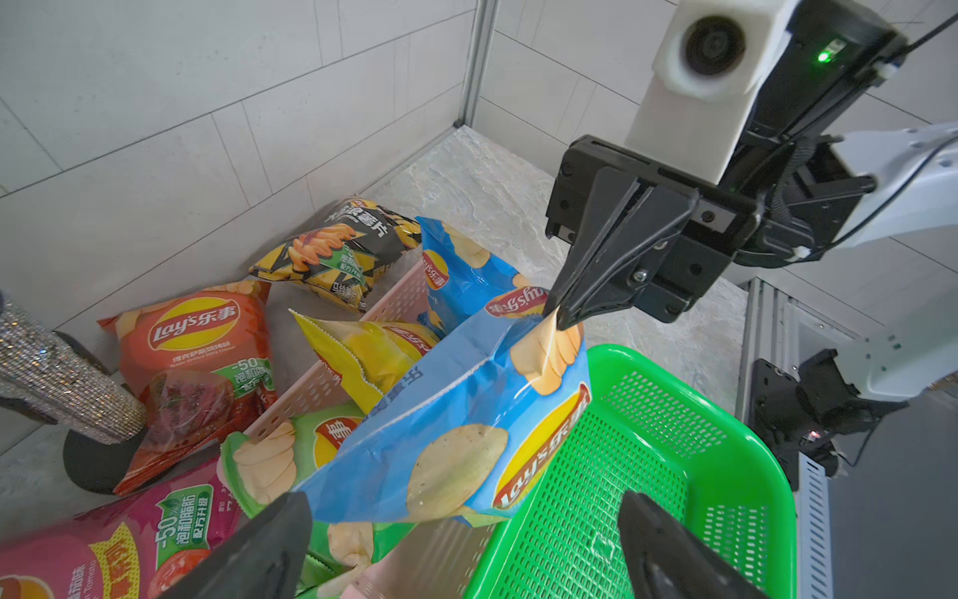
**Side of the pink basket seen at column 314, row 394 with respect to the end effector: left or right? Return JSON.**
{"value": "left"}

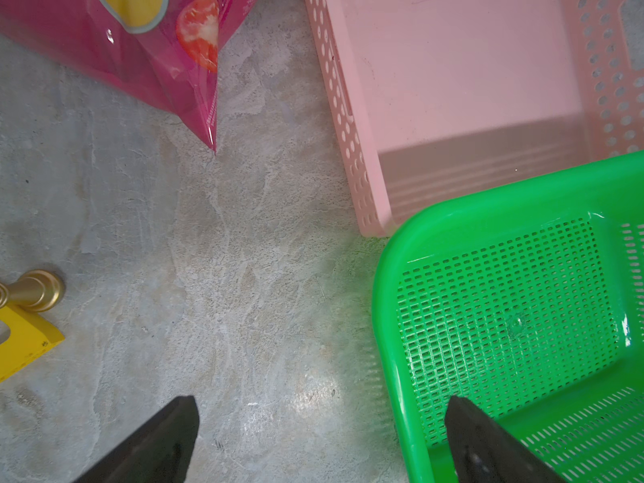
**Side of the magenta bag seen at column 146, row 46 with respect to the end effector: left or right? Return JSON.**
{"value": "left"}

